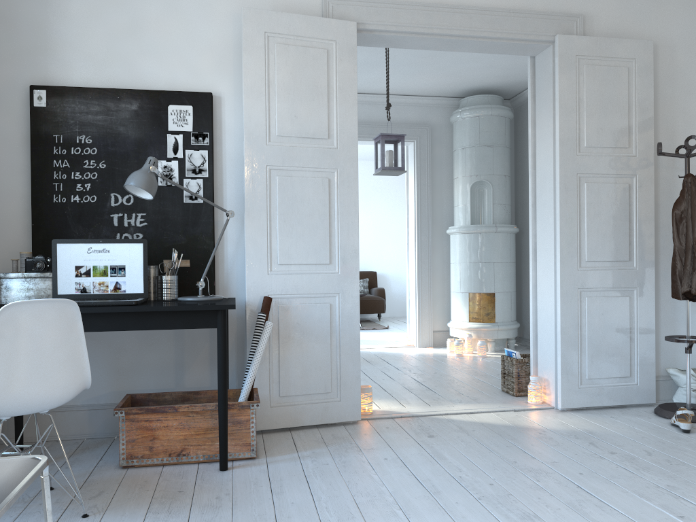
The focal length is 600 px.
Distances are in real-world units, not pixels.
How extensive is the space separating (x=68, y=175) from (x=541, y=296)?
9.73 ft

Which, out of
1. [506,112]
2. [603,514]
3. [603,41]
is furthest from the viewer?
[506,112]

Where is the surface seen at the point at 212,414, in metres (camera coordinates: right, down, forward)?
(-0.64, 0.68, 2.86)

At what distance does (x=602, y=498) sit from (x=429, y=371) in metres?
2.90

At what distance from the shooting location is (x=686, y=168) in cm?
362

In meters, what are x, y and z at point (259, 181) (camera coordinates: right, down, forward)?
(-0.49, -0.50, 3.32)

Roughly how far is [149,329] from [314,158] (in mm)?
1358

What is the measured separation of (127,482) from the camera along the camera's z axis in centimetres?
261

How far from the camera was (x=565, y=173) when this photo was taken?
375cm

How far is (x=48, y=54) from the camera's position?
3.27 m

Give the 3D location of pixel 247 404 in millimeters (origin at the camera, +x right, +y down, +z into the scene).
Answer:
(-477, 632, 2870)

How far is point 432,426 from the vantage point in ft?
11.3

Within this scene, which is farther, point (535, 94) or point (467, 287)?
point (467, 287)

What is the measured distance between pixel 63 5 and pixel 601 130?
3.24 m

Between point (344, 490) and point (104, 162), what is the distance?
2143 millimetres

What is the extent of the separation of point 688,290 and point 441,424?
1635mm

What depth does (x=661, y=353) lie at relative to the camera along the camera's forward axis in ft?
13.1

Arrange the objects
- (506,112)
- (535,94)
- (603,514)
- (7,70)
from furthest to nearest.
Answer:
(506,112)
(535,94)
(7,70)
(603,514)

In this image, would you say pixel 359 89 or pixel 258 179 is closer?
pixel 258 179

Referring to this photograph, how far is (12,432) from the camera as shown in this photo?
3.24 m

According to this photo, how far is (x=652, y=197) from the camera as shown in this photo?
152 inches

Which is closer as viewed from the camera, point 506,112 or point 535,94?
point 535,94

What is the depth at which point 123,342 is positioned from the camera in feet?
11.0
